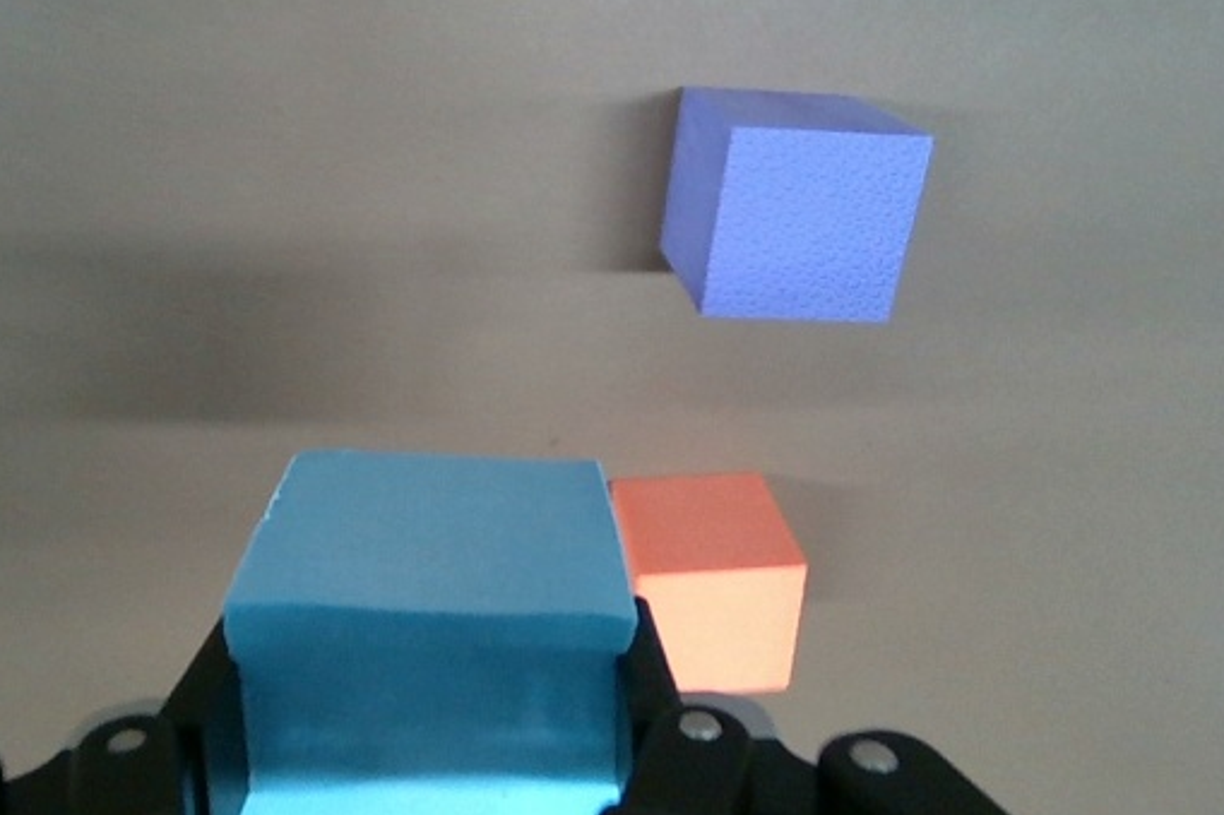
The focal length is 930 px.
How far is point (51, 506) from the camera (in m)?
0.373
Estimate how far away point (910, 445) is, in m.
0.384
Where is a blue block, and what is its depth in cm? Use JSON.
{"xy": [424, 623], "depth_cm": 15.0}
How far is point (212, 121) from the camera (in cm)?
31.3
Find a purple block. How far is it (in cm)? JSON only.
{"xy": [799, 215], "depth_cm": 27.4}
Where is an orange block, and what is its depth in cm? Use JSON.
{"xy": [715, 573], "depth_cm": 33.1}
